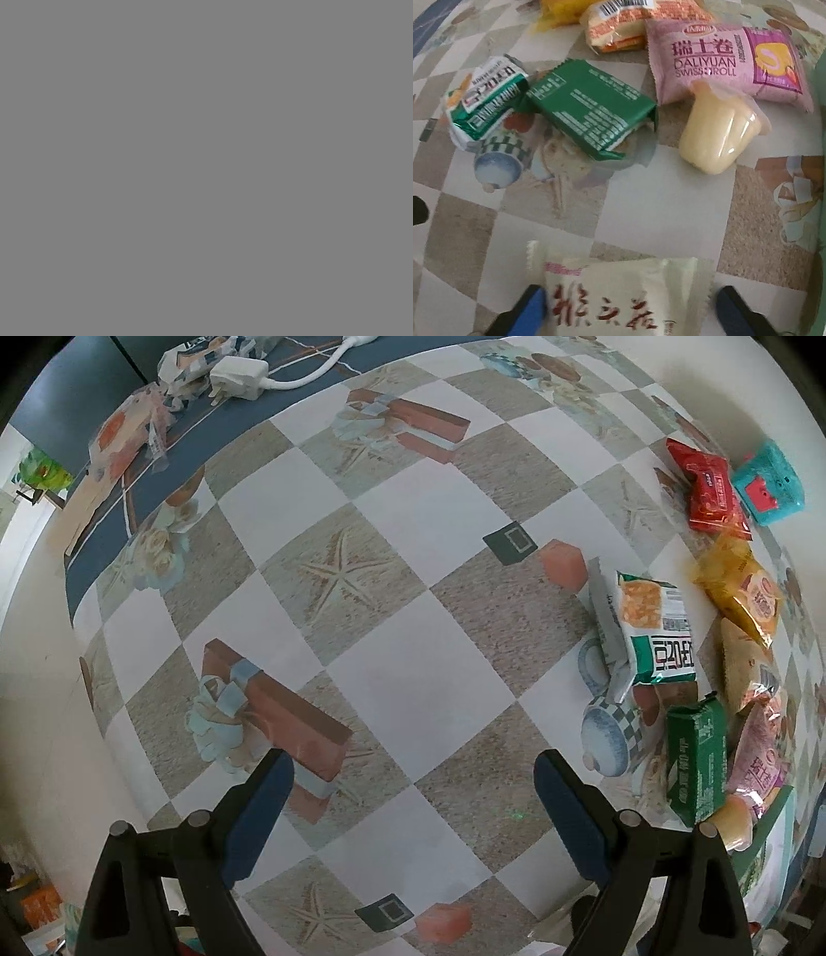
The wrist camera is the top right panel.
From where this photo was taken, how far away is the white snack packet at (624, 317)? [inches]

3.8 inches.

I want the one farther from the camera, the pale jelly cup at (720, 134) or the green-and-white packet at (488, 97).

The green-and-white packet.

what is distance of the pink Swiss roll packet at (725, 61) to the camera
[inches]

4.7 inches.

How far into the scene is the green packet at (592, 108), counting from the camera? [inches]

4.9 inches.

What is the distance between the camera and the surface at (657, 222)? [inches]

4.9 inches.

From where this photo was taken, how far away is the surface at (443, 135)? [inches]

7.1 inches.

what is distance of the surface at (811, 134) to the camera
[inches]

5.1 inches.

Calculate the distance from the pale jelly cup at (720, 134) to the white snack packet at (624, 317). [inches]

3.7 inches.

